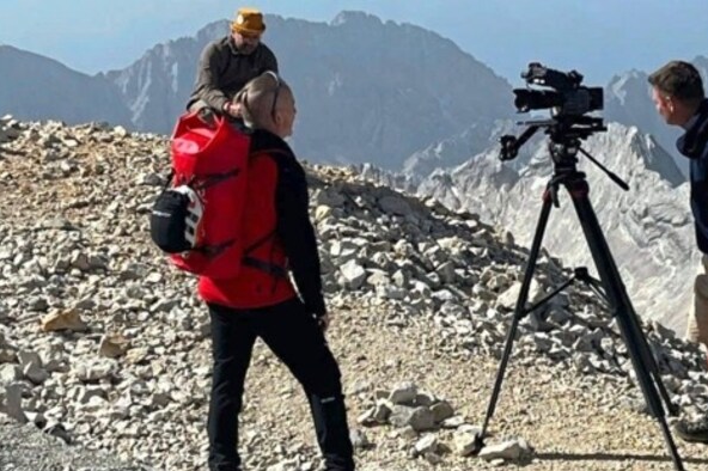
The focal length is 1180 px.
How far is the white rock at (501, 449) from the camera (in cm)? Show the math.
Opposite edges: (477, 454), (532, 449)
Actual size ~ 36.0 cm
Size in the image = sqrt((532 - 477)**2 + (454 - 449)**2) = 55 px
Distance from the camera = focal length * actual size / size in the image = 1180 * 36.0 / 55 = 772.4 cm
